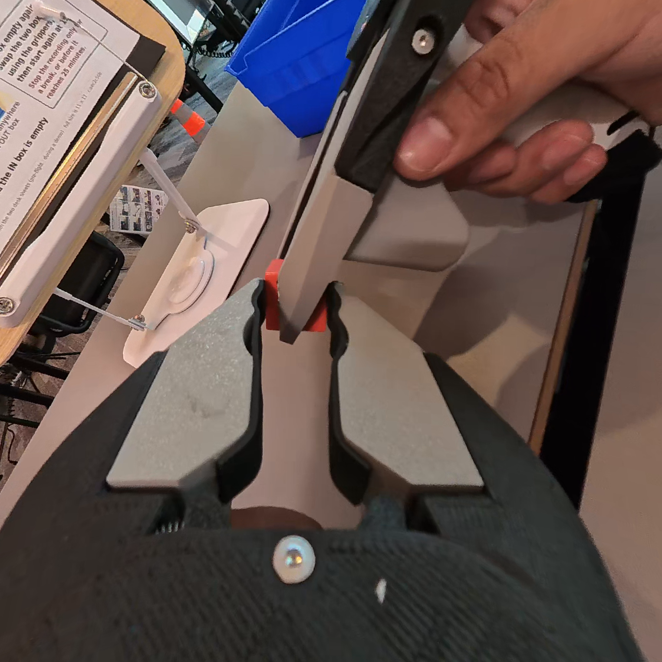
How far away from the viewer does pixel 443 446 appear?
0.074 meters

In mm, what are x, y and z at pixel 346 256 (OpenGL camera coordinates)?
(5, 26, -123)

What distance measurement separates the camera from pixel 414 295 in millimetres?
226

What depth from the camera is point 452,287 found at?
0.214 m

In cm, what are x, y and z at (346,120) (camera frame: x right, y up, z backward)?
(0.4, 6.6, -10.8)

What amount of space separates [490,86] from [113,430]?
12.9 cm

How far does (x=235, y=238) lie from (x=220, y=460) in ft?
1.139

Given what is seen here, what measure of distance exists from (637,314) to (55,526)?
0.684ft

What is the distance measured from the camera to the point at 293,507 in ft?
0.691

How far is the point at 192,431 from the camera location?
71 mm

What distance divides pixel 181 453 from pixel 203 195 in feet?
1.658

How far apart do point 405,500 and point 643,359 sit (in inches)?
5.68

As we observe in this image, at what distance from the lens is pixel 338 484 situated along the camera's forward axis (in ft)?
0.262

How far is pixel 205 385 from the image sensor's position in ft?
0.267

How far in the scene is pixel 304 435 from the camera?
227 millimetres

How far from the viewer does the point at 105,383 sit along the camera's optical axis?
415 millimetres

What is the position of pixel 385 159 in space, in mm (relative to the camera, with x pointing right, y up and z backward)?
(15, 50, -101)
